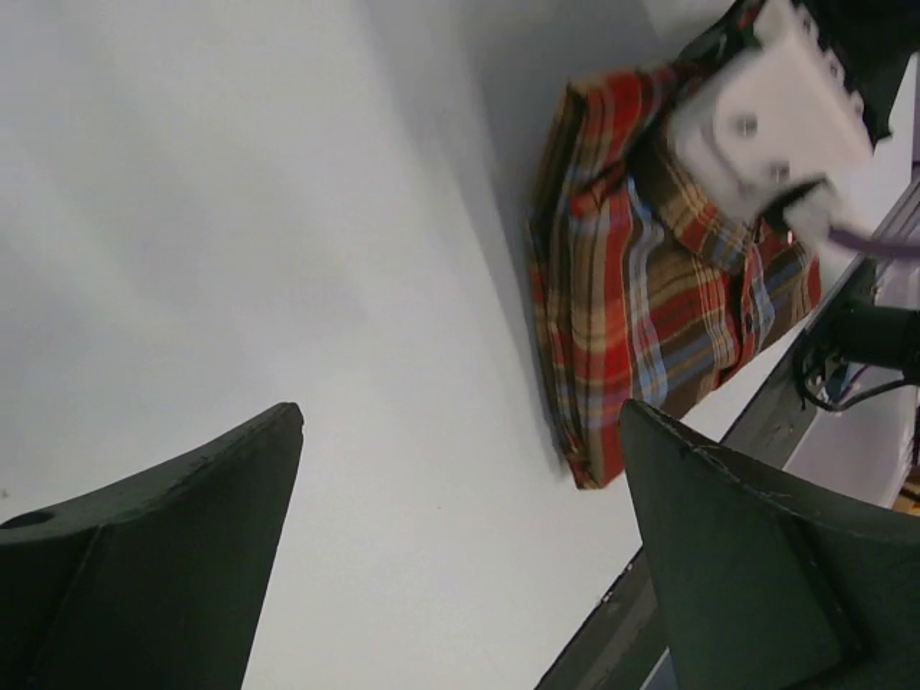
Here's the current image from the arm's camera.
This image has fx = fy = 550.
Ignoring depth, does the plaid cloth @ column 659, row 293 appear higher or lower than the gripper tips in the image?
Higher
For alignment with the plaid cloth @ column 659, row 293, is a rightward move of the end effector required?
Yes
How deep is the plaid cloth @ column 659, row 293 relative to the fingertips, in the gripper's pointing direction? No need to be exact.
13 cm
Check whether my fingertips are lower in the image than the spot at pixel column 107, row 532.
No
